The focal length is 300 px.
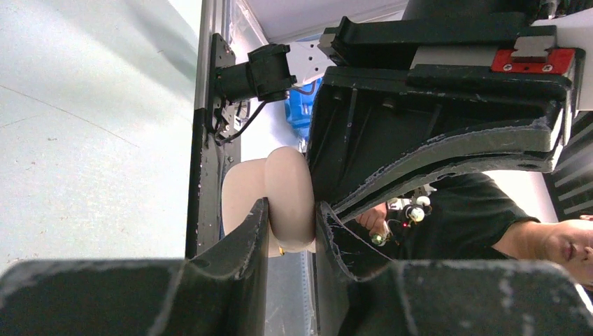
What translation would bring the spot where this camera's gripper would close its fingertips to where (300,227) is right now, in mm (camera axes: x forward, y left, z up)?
(-12, -2, -8)

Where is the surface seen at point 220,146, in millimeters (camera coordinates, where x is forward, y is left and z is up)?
(510, 132, 37)

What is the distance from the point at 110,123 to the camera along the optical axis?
314 millimetres

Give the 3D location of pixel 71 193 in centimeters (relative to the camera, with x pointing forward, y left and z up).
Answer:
(26.4, 20.1, -2.2)

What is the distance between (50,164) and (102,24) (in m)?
0.168

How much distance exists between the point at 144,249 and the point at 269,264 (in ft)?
1.096

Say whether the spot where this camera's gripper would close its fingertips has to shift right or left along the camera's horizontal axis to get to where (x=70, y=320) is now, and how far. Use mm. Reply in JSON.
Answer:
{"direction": "left", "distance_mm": 22}

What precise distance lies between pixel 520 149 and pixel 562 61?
33 mm

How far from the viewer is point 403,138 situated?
0.136m

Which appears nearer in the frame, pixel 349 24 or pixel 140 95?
pixel 349 24

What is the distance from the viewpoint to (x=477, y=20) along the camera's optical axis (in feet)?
0.337

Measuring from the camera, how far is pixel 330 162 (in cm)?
16.0

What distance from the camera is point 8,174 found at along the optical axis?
0.730 feet

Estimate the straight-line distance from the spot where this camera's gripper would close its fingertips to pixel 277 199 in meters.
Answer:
0.014

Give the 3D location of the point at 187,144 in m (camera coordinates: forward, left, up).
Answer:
(0.433, 0.161, 0.034)

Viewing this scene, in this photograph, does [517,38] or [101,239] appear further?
[101,239]

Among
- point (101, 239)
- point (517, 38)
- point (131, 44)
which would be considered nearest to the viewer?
point (517, 38)

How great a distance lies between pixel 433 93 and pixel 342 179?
0.059 m

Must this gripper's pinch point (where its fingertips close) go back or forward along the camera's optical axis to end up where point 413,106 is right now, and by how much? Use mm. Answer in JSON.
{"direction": "back", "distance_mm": 19}

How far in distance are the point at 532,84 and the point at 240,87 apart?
18.25 inches

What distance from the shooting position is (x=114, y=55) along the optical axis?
332 mm

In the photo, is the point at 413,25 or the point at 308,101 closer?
the point at 413,25

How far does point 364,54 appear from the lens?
0.141 meters

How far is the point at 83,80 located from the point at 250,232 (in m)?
0.294

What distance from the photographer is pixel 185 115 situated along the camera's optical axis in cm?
44.1

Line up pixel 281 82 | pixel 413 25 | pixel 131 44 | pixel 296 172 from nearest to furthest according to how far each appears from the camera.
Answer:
pixel 413 25 < pixel 296 172 < pixel 131 44 < pixel 281 82

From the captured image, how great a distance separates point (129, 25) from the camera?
36.0 cm
